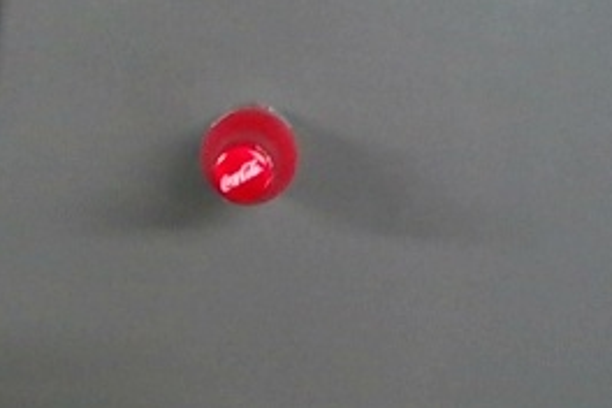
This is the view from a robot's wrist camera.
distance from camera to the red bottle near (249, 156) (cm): 44.4
